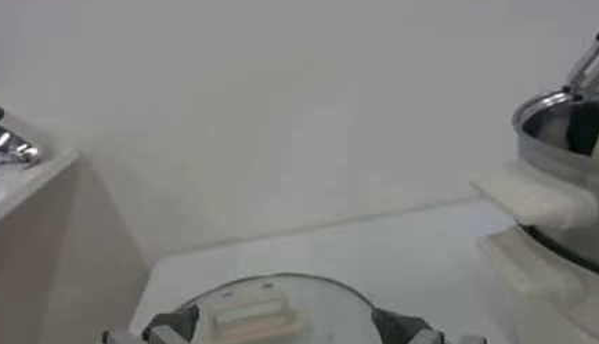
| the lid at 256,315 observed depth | 460 millimetres. |
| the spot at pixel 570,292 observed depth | 311 millimetres. |
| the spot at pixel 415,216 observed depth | 709 millimetres. |
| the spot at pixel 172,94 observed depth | 646 millimetres. |
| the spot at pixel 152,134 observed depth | 663 millimetres. |
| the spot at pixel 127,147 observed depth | 665 millimetres. |
